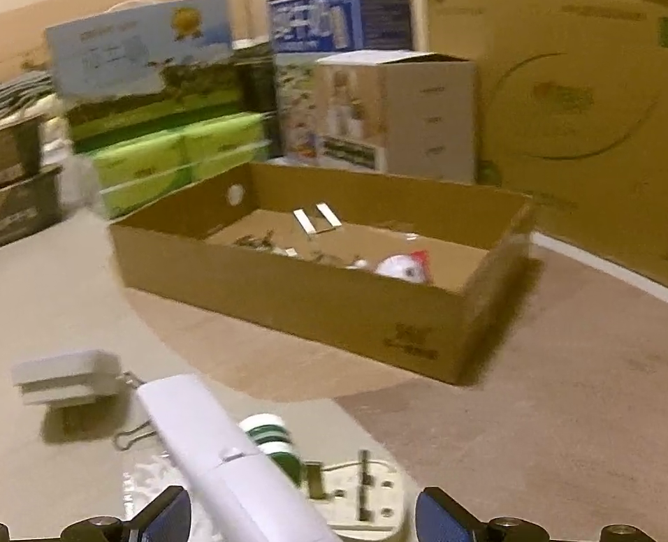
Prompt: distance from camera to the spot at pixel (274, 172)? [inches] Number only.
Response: 24.0

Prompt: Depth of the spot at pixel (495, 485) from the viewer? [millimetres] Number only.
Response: 251

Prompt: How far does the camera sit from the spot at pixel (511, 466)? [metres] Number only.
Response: 0.262

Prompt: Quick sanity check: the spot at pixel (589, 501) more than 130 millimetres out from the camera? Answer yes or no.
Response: yes

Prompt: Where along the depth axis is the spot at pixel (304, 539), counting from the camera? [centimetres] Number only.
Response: 17.8

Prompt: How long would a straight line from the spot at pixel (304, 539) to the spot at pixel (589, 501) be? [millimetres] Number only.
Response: 159

